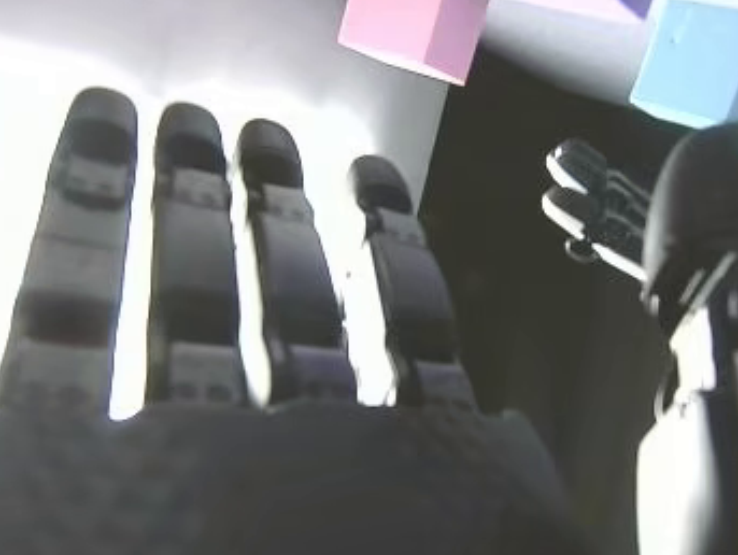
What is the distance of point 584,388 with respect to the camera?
960 millimetres

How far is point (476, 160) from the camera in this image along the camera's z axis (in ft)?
3.38

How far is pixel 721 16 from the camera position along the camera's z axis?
37.5 centimetres

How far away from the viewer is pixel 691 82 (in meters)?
0.39

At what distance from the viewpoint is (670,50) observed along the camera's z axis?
1.294 ft

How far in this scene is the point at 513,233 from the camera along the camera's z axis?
1.01 meters

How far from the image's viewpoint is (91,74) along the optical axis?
21.16 inches

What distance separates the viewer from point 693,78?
0.39 metres

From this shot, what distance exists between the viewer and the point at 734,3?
35.5 cm

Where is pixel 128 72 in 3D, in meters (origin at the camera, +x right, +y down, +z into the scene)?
(-0.176, -0.150, 0.558)
